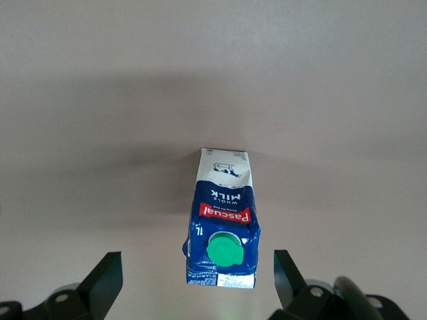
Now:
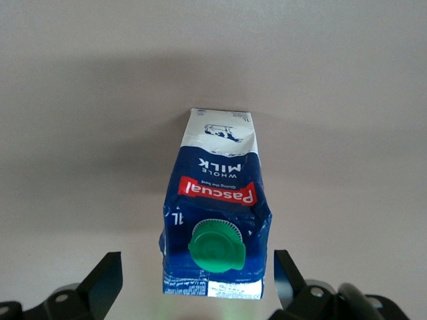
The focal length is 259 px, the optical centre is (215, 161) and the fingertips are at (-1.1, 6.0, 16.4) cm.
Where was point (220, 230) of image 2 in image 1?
[227, 239]
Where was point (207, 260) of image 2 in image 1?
[219, 258]
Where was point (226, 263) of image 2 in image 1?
[231, 260]
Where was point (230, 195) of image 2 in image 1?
[233, 216]
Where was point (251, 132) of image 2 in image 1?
[247, 169]
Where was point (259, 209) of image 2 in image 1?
[252, 226]
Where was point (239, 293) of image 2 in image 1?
[239, 283]
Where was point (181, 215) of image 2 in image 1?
[202, 228]
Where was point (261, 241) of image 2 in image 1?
[253, 247]
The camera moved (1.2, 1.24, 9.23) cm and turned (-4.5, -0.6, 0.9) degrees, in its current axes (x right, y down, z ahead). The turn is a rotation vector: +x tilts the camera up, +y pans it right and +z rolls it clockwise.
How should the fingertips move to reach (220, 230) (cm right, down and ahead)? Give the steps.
Same point in image 1: (227, 239)
Lens distortion: small
Without the rotation = (227, 239) rotated by (4.5, 0.6, -0.9) degrees = (230, 217)
Disparity in y = 217 - 230 = -13 px
Pixels from centre = 217 - 161 = 56 px
Depth = (focal length · move down - pixels from centre · move ahead) / disparity = (259 · 1.24 - 56 · 9.23) / (-13) = (321.16 - 516.88) / (-13) = -195.72 / (-13) = 15.1 cm
Right of the camera = (x - centre x) · depth / focal length = (220 - 215) · 15.1 / 259 = 0.3 cm
Down from the camera = (y - centre y) · depth / focal length = (230 - 161) · 15.1 / 259 = 4.0 cm
Offset = (right, down, depth) - fingertips = (0.3, 4.0, 15.1) - (-1.1, 6.0, 16.4) = (1.4, -2.0, -1.3) cm
Between the fingers? no
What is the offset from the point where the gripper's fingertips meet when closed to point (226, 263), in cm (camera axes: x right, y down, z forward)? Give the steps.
Same point in image 1: (231, 260)
Lens distortion: small
Without the rotation = (231, 260) rotated by (4.5, 0.6, -0.9) degrees = (235, 237)
Disparity in y = 237 - 263 = -26 px
Pixels from centre = 237 - 161 = 76 px
Depth = (focal length · move down - pixels from centre · move ahead) / disparity = (259 · 1.24 - 76 · 9.23) / (-26) = (321.16 - 701.48) / (-26) = -380.32 / (-26) = 14.6 cm
Right of the camera = (x - centre x) · depth / focal length = (226 - 215) · 14.6 / 259 = 0.6 cm
Down from the camera = (y - centre y) · depth / focal length = (263 - 161) · 14.6 / 259 = 5.7 cm
Offset = (right, down, depth) - fingertips = (0.6, 5.7, 14.6) - (-1.1, 6.0, 16.4) = (1.7, -0.3, -1.8) cm
Between the fingers? yes
